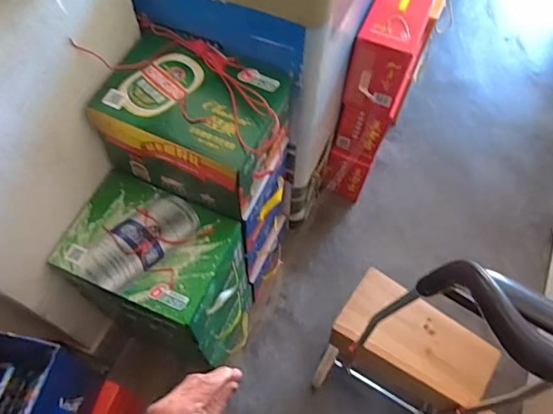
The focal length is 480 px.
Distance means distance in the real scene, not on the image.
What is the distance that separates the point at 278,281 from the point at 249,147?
70.4 centimetres

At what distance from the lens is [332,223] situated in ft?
4.76

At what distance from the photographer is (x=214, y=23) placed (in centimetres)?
80.3

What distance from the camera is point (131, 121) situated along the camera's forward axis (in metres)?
0.75

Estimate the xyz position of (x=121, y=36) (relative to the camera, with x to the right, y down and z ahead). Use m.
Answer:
(-0.252, -0.279, 0.779)

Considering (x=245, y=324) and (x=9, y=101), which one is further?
(x=245, y=324)

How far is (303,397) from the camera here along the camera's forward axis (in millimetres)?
1238

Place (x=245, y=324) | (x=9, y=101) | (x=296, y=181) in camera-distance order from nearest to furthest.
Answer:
1. (x=9, y=101)
2. (x=296, y=181)
3. (x=245, y=324)

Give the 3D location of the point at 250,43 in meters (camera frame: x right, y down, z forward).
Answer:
(-0.044, -0.278, 0.808)

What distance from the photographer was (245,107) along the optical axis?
76.7 cm

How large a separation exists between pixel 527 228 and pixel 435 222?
10.71 inches

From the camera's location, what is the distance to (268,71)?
0.83 metres

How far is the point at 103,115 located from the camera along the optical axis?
2.488ft

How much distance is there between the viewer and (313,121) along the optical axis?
38.31 inches

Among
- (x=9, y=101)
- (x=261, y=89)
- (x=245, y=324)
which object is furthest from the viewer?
(x=245, y=324)

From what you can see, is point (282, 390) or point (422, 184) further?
point (422, 184)

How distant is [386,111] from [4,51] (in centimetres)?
80.7

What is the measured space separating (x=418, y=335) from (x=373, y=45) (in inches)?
25.93

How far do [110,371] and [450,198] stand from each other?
1123mm

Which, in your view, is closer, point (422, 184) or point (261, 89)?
point (261, 89)

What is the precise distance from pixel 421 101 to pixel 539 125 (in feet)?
1.41

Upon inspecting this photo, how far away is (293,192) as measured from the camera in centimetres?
119.0

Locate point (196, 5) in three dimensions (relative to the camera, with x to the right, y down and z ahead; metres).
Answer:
(-0.133, -0.335, 0.793)
